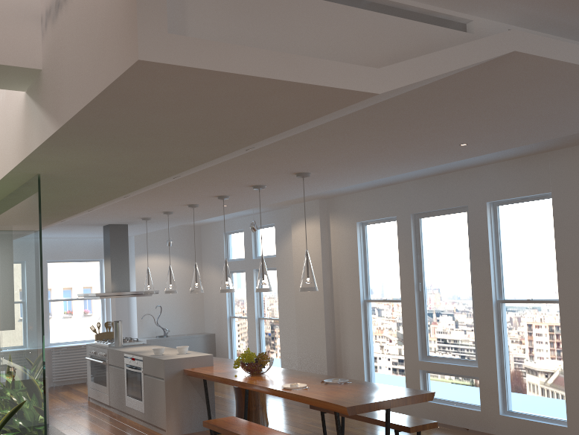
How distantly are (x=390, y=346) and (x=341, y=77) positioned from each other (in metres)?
6.25

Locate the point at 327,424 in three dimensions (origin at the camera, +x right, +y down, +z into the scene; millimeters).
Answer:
(422, 2323, 7360)

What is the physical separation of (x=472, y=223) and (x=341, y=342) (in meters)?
2.68

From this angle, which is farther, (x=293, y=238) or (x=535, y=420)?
(x=293, y=238)

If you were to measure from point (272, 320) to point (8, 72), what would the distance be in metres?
7.88

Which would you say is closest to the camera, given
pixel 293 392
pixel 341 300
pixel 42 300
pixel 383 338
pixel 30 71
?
pixel 30 71

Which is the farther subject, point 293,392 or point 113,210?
point 113,210

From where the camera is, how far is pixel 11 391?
412 cm

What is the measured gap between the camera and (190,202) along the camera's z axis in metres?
7.14

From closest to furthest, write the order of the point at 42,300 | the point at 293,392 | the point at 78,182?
the point at 42,300 → the point at 78,182 → the point at 293,392

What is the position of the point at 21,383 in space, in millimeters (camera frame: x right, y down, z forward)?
(-1613, 1000, 3868)

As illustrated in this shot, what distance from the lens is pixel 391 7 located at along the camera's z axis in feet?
8.63

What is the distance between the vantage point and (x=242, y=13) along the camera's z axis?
2.20m

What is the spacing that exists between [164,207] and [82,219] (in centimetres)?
149

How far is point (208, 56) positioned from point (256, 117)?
2.00 ft

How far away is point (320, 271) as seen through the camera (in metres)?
8.91

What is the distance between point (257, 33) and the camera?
222 cm

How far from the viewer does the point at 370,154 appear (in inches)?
192

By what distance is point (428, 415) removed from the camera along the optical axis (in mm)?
7387

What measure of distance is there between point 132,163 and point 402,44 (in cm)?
150

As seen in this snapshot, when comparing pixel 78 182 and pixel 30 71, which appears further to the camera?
pixel 78 182

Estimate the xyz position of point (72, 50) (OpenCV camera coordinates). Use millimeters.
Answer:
(-789, -607, 2395)

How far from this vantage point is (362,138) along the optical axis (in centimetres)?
429
